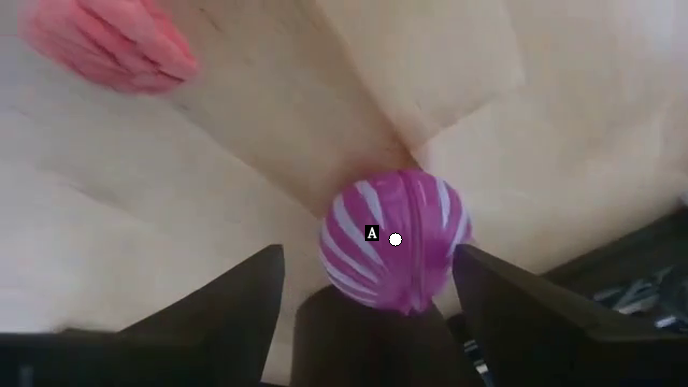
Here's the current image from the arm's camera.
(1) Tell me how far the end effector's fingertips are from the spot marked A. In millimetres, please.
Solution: 10
